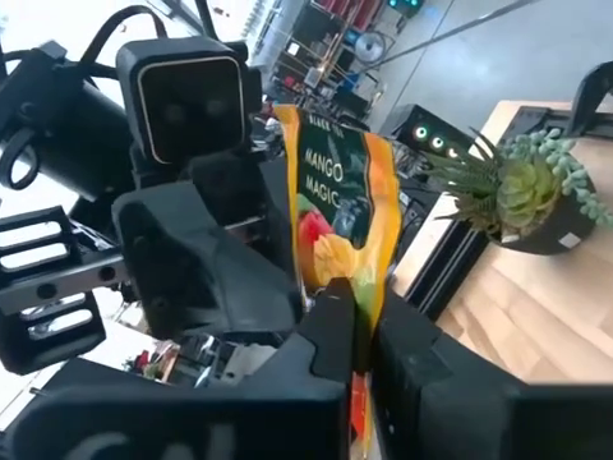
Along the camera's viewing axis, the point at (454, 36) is 4153 millimetres out.
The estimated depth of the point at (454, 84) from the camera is 3590 millimetres.
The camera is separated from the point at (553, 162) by 327 millimetres.
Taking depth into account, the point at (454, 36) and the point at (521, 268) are 4429 millimetres apart.
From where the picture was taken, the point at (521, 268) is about 425 millimetres away.
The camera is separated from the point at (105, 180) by 232 millimetres.
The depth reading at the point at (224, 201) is 195 millimetres.
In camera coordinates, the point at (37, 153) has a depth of 218 millimetres.
